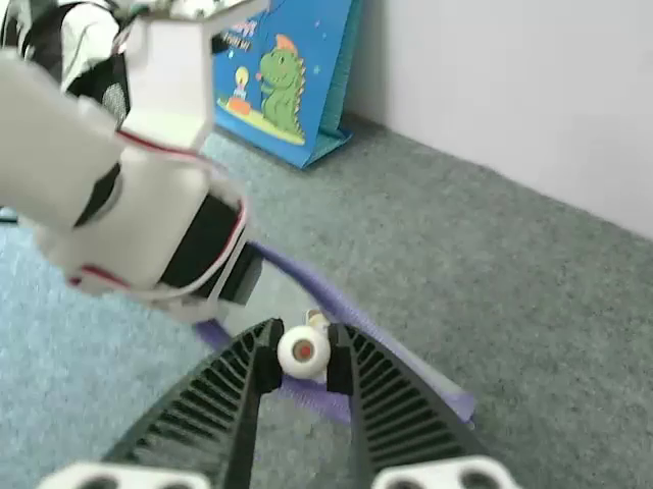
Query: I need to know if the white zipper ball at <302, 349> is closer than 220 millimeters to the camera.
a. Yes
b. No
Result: a.
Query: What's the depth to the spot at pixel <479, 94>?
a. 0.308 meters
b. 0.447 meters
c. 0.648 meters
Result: b.
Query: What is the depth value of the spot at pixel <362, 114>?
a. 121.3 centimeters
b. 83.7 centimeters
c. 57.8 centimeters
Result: c.
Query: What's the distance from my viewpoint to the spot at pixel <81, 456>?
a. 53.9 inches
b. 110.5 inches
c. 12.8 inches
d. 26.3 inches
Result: c.
